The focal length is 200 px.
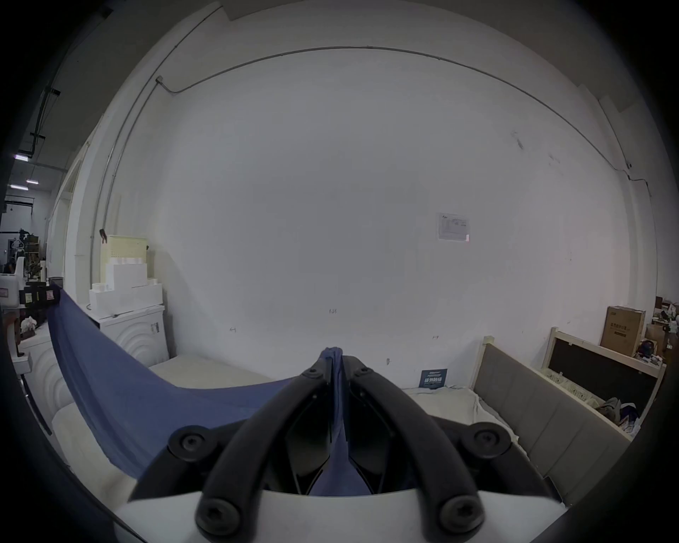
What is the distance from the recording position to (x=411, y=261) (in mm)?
1070

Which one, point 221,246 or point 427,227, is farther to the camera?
point 221,246

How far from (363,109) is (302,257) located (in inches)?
42.33

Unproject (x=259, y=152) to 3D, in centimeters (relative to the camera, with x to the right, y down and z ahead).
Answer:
(-53.3, -79.0, 111.3)

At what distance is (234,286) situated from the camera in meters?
1.15

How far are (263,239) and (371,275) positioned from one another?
25.92 inches

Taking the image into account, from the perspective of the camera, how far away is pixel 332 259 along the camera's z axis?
43.40 inches

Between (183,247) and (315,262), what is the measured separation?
1.03 metres

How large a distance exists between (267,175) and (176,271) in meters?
0.99

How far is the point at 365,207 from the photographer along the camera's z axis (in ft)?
3.55

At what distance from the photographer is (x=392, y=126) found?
104.9 centimetres

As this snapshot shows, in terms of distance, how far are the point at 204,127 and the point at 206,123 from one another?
3.9cm

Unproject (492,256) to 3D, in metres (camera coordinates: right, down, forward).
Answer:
(0.952, -0.095, 1.020)

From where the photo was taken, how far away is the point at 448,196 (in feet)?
3.41

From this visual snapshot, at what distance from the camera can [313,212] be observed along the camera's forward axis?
3.618 ft

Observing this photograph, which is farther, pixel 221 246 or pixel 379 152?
pixel 221 246

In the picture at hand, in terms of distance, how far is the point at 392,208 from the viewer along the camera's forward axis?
107.1 cm

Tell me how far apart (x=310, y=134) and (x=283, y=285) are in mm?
968

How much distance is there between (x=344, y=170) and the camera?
1.08 m

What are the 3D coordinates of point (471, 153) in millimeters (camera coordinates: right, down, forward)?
(883, -793, 1005)
